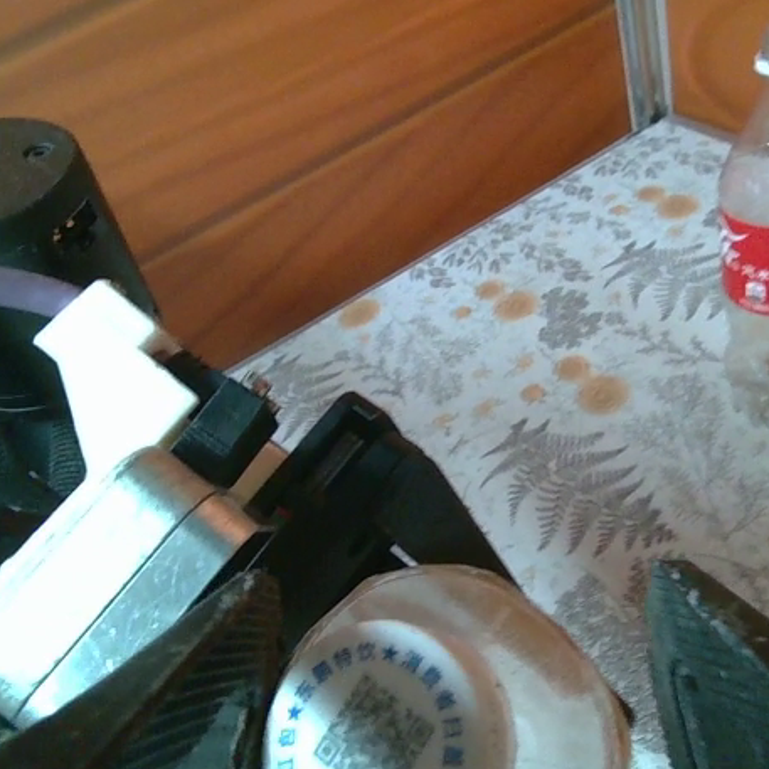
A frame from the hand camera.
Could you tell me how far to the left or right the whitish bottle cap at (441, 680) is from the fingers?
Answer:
left: 0.3 cm
